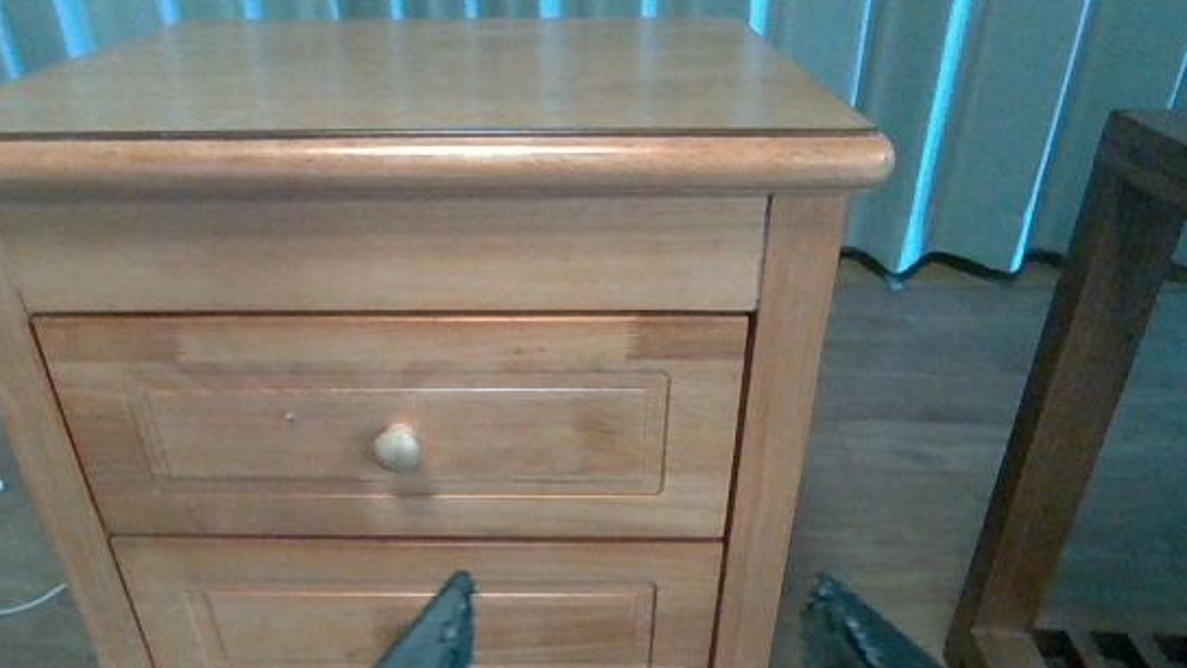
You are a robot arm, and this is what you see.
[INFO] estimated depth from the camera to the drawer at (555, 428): 19.1 in
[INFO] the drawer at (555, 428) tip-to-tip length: 14.8 in
